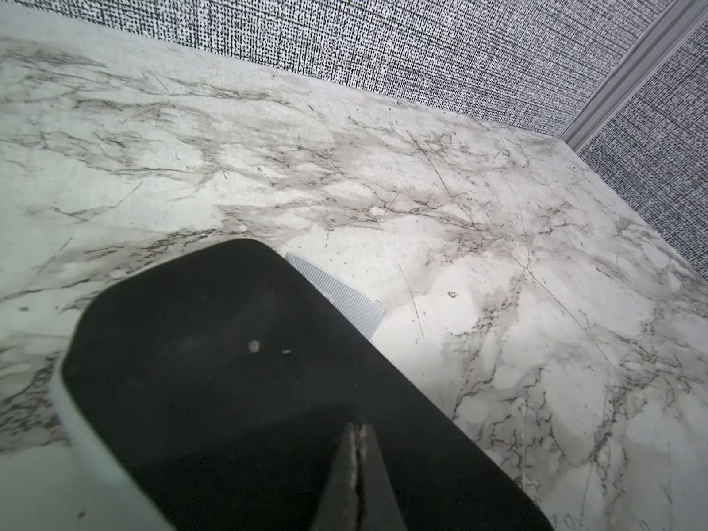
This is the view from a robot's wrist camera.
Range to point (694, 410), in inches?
Somewhere near 8.2 inches.
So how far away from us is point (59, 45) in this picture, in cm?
Point (59, 45) sits about 21.6 centimeters away.
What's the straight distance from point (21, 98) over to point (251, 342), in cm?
About 20.1 centimeters, straight-line.
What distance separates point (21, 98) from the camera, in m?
Estimated at 0.170 meters.
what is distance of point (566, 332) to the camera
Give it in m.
Looks like 0.208 meters.
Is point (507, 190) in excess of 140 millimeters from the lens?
Yes.
